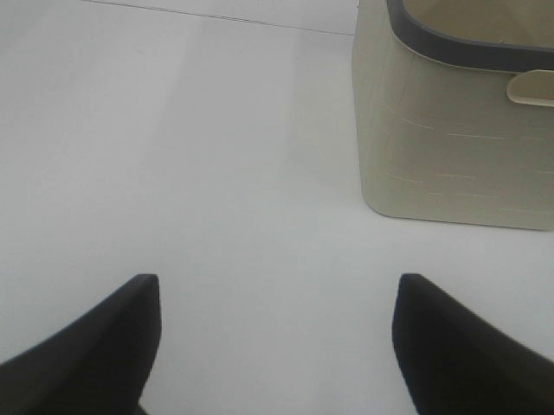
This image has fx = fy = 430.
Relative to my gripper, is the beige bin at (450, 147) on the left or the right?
Right

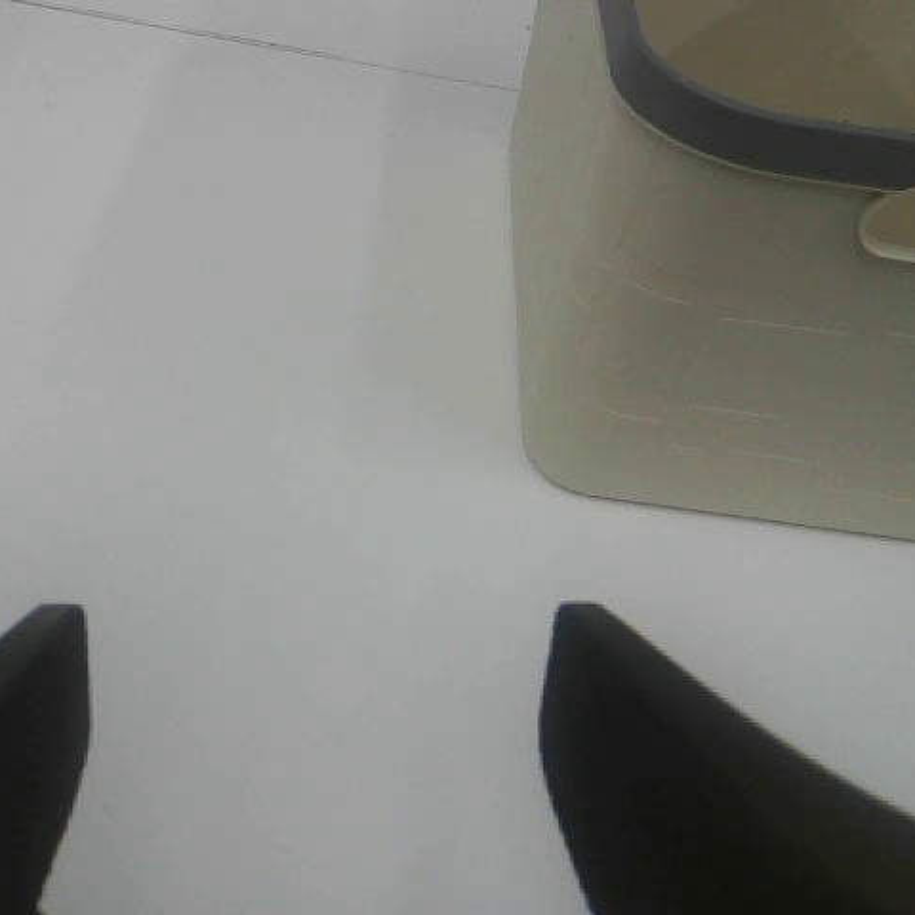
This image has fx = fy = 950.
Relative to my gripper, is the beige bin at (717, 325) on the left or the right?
Right

